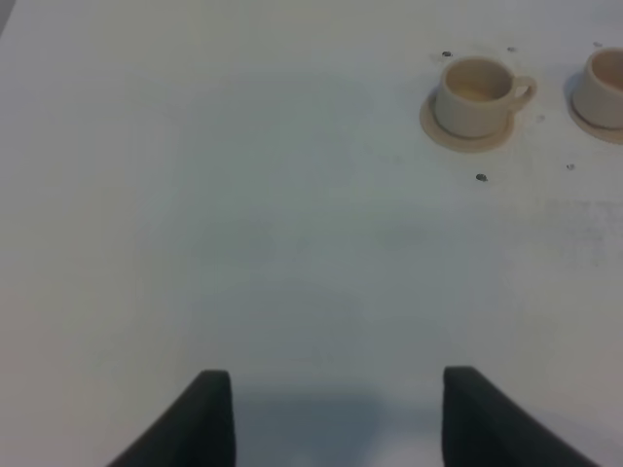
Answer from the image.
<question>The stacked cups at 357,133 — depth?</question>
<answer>I can't tell, because I don't see any stacked cups.</answer>
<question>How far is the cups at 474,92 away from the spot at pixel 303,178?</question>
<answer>The distance is about 143 millimeters.</answer>
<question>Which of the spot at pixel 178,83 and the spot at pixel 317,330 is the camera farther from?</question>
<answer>It would be the spot at pixel 178,83.</answer>
